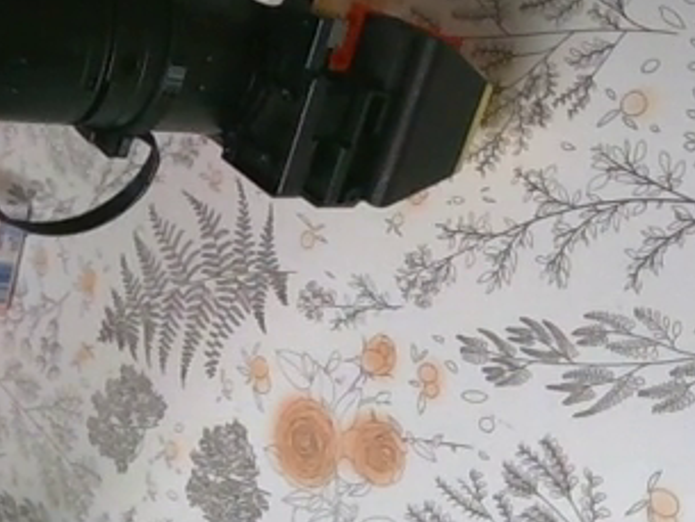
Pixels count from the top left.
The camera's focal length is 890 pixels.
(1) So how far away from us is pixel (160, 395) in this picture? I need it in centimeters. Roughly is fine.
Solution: 48
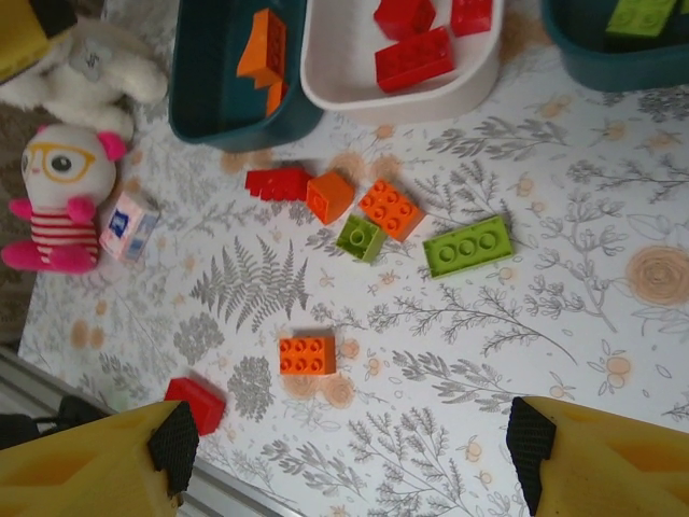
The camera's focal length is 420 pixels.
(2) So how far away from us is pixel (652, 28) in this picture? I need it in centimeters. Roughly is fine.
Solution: 28
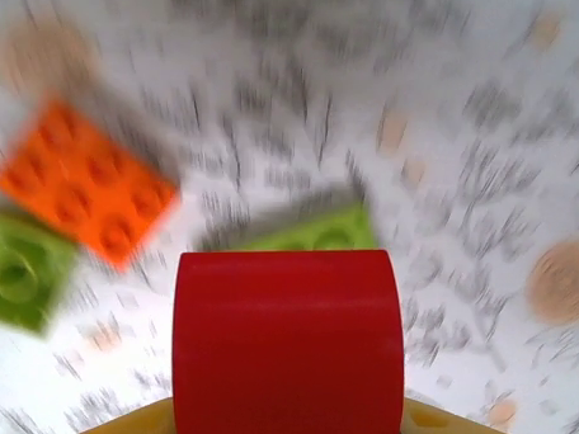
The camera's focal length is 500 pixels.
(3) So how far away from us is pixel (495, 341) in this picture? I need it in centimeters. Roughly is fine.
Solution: 21
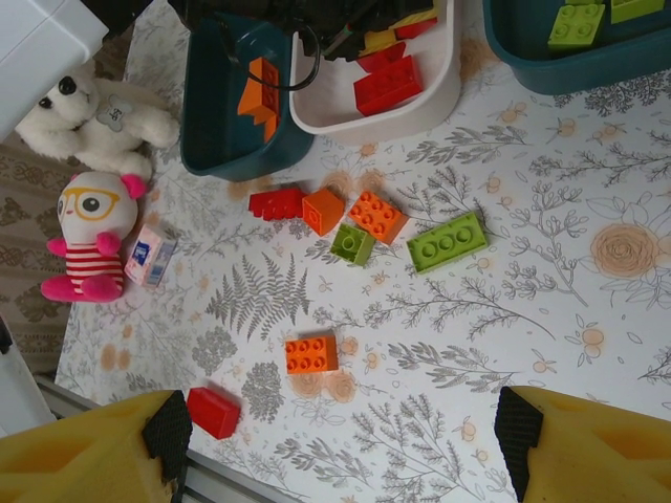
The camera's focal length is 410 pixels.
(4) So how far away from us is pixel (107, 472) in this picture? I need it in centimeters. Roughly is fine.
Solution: 6
